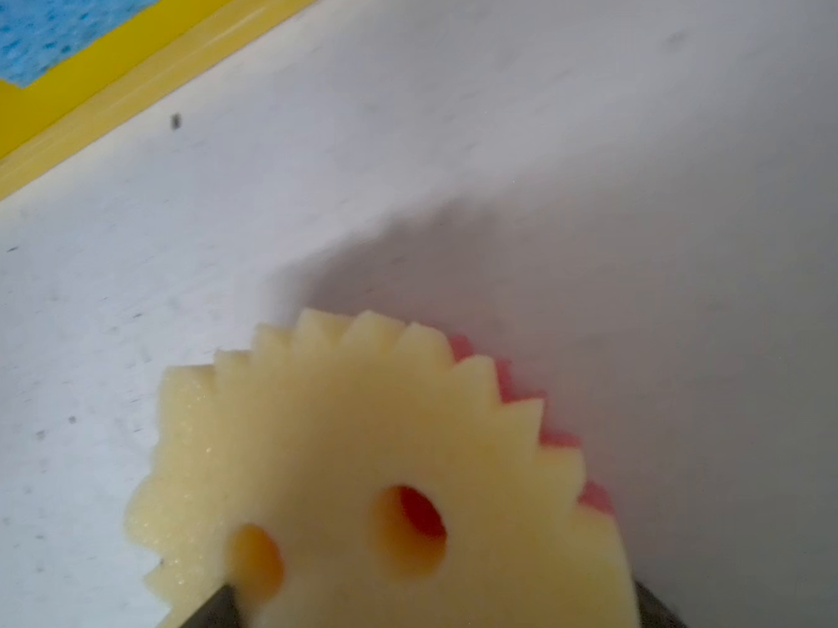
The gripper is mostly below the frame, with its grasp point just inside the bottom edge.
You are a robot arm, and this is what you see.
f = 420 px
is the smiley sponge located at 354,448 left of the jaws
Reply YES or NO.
YES
